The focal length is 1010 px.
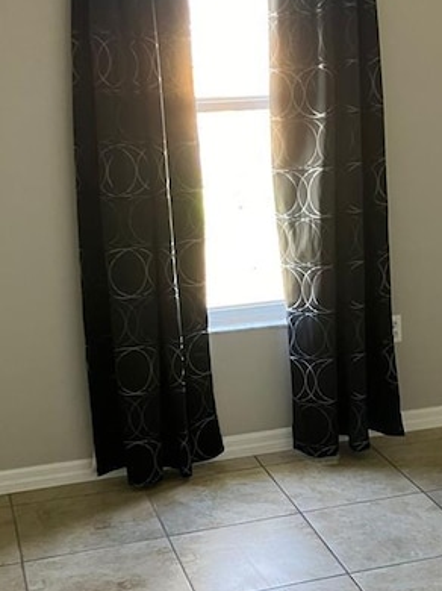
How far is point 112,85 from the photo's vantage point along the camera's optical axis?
10.9 ft

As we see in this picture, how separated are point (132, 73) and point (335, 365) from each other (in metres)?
1.25

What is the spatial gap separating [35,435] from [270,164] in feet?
4.17

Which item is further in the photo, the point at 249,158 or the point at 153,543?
the point at 249,158

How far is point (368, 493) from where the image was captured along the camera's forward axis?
135 inches

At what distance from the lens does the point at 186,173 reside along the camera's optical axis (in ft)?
11.3

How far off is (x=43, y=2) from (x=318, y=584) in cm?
201

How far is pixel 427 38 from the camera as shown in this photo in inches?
145

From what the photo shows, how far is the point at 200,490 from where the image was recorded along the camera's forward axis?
353cm

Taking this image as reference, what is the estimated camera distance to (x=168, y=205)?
342 centimetres

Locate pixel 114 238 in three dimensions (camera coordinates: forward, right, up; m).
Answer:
(3.39, -0.35, 0.18)

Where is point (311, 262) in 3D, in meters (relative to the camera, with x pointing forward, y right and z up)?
(3.60, 0.32, 0.11)

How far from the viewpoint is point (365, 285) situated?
371 cm

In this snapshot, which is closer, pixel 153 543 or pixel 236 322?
pixel 153 543

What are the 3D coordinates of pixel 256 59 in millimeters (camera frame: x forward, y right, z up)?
(3657, 130, 834)

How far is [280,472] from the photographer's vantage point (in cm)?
364

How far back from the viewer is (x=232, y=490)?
3513 mm

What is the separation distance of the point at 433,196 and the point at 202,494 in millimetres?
1415

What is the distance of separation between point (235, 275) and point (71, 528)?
1125mm

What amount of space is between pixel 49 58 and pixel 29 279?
0.73 metres
